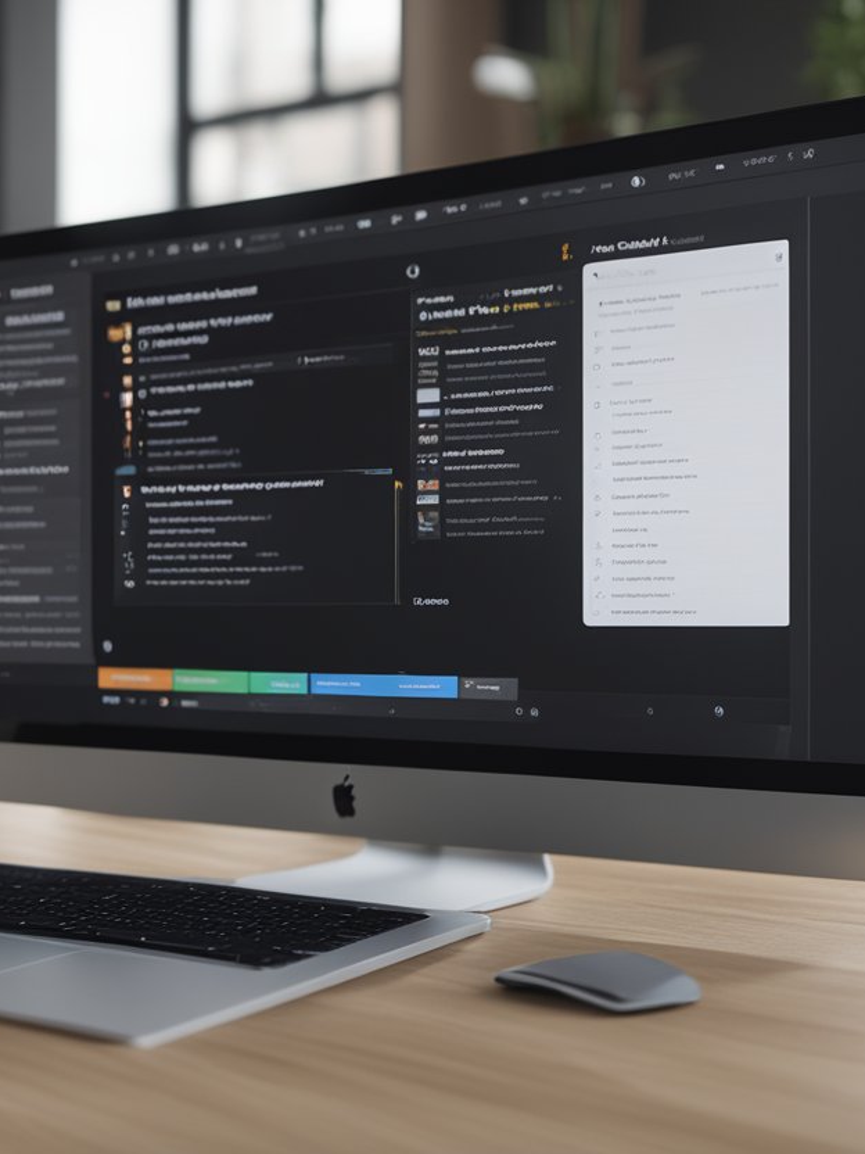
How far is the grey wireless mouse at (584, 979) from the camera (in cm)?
67.8
